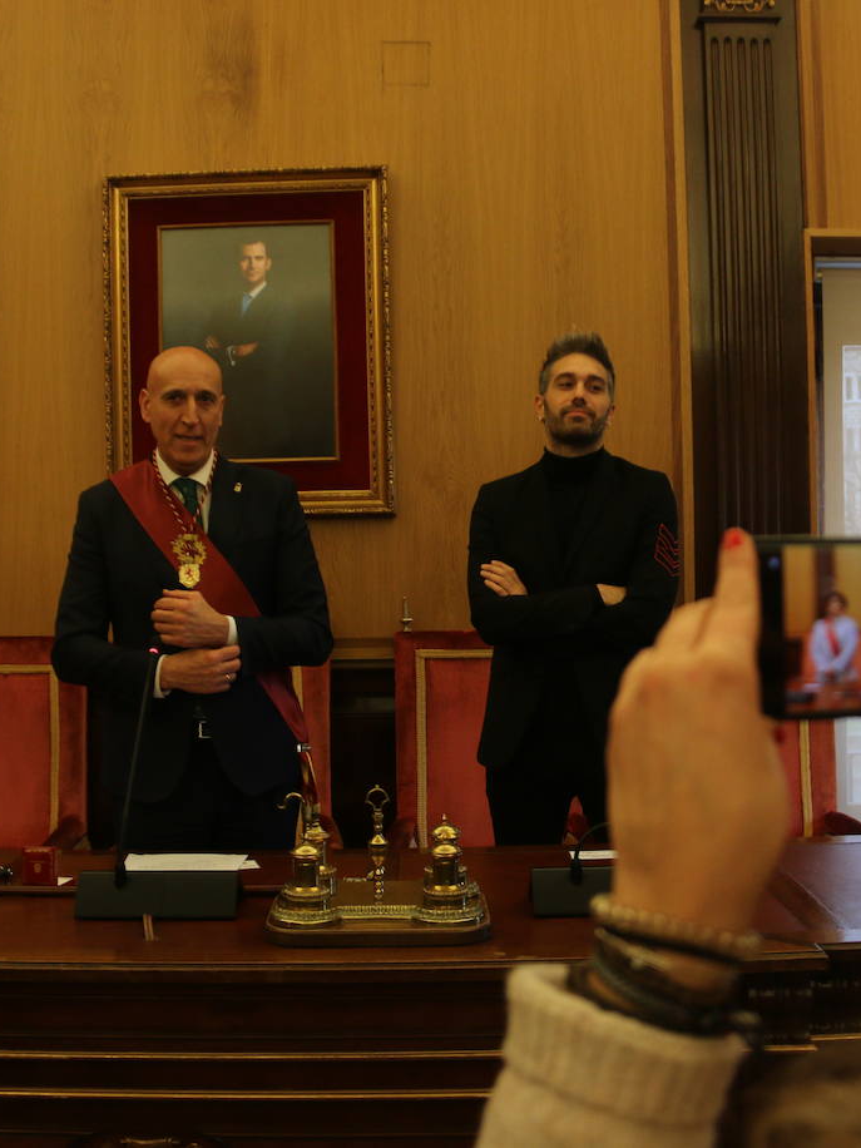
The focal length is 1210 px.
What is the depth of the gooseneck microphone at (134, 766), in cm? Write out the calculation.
Opposite edges: (155, 648), (115, 888)
Actual span across the view ≈ 39.0 cm
Apparent span = √((155 − 115)² + (888 − 648)²) = 243 px
Distance from the camera = focal length × actual span / apparent span = 1210 × 39.0 / 243 = 194.2 cm
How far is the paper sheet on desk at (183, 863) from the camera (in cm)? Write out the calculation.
Opposite edges: (124, 863), (257, 863)
Actual span across the view ≈ 23.2 cm
Apparent span = 257 − 124 = 133 px
Distance from the camera = focal length × actual span / apparent span = 1210 × 23.2 / 133 = 211.1 cm
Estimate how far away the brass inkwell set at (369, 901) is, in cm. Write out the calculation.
Opposite edges: (266, 916), (489, 916)
Actual span across the view ≈ 33.1 cm
Apparent span = 489 − 266 = 223 px
Distance from the camera = focal length × actual span / apparent span = 1210 × 33.1 / 223 = 179.6 cm
